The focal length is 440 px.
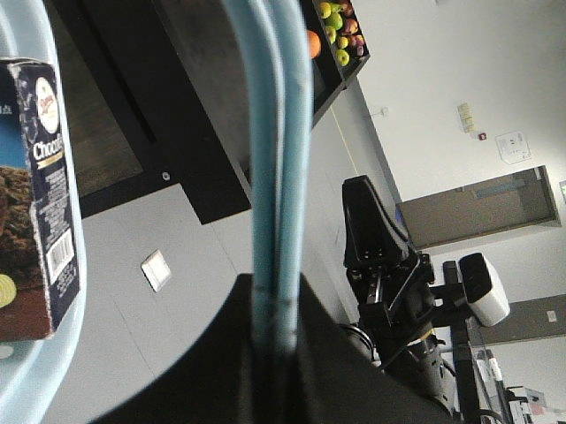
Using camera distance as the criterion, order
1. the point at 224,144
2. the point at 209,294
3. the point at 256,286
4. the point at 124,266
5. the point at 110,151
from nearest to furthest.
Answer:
the point at 256,286, the point at 224,144, the point at 110,151, the point at 124,266, the point at 209,294

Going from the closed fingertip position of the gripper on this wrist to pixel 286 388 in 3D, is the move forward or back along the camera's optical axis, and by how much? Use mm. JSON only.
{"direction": "back", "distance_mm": 35}

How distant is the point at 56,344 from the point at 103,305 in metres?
1.129

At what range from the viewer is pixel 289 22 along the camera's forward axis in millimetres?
75

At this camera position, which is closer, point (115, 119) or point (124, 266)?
point (115, 119)

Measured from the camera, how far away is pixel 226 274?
1861 millimetres

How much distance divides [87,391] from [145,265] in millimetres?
423

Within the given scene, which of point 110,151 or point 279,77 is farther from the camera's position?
point 110,151

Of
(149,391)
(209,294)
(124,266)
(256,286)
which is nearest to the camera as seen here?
(149,391)

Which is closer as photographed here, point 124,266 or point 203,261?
point 124,266

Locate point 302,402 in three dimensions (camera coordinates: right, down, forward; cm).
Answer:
(0.4, 3.1, 6.4)

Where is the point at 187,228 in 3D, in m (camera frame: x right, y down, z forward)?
(-0.336, 0.142, 1.715)

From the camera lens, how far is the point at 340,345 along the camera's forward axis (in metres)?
0.081

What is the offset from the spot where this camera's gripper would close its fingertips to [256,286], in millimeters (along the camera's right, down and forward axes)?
(-3, -10, -30)

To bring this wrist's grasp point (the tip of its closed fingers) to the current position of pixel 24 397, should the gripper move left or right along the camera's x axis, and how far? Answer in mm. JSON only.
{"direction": "left", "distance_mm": 117}

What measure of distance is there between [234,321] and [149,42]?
59.3 centimetres

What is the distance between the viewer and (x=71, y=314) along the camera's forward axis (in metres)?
0.230

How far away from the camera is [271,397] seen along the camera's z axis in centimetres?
8.3

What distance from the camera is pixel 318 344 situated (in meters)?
0.081

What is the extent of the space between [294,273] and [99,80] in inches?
25.94

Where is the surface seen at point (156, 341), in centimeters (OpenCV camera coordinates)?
(-36.7, 47.5, 139.5)

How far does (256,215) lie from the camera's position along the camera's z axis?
8.4cm

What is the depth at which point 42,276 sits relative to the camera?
0.193 meters

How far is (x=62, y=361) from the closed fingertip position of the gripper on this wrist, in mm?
156

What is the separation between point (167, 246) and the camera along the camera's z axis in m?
1.584

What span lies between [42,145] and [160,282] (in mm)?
1372

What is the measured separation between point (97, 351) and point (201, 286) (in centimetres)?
52.8
